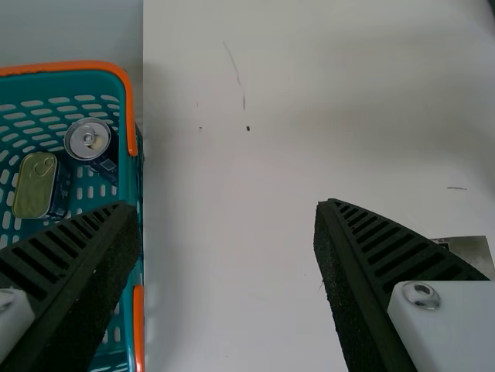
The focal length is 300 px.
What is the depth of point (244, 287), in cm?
32.0
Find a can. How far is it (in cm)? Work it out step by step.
Position in the image: (90, 139)
Edge pixels: (86, 167), (111, 128)
Span in the image = sqrt((111 - 86)^2 + (167 - 128)^2) = 46 px
True span ≈ 5.5 cm
Distance from the camera = focal length * true span / span in the image = 300 * 5.5 / 46 = 35.9 cm
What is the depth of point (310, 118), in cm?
37.4
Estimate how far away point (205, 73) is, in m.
0.390
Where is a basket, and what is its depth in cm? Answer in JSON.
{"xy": [43, 97], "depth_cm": 37.5}
